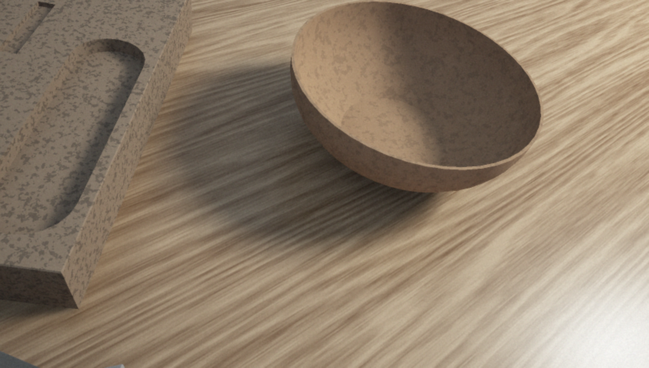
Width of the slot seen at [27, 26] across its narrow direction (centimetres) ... 1 centimetre
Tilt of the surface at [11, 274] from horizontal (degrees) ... 90 deg
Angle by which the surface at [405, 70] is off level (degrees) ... 38 deg
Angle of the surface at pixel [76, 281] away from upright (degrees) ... 0 deg
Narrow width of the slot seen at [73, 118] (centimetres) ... 4 centimetres
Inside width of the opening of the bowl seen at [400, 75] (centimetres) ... 14 centimetres
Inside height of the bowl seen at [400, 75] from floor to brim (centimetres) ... 5 centimetres
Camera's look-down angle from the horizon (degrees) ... 49 deg
